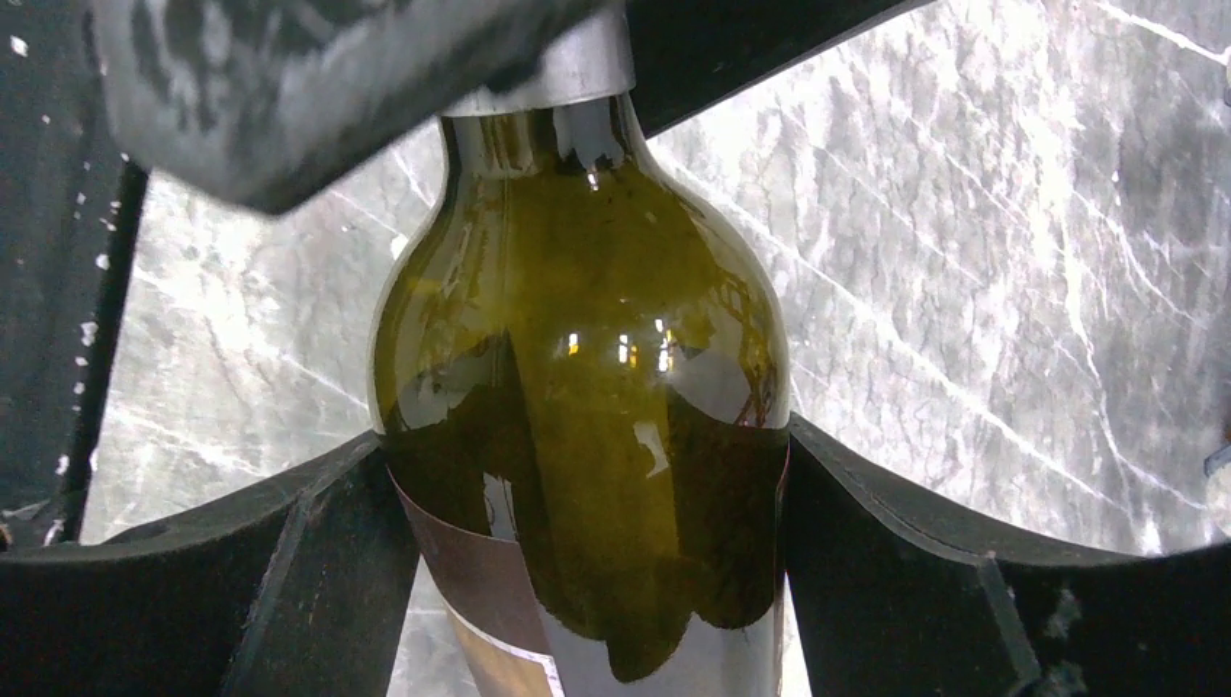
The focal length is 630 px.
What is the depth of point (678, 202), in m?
0.090
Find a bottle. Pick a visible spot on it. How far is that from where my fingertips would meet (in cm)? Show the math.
Where the fingertips would meet: pixel (602, 424), depth: about 14.9 cm
Bottle: pixel (578, 400), depth: about 8.2 cm
Forward = object depth - fingertip depth = 8.2 - 14.9 = -6.7 cm
Right of the fingertips: about -0.1 cm
Down from the fingertips: about -1.2 cm
Distance = sqrt(forward^2 + right^2 + down^2) = sqrt((-6.7)^2 + (-0.1)^2 + (-1.2)^2) = 6.8 cm
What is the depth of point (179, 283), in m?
0.183
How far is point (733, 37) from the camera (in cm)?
10.5
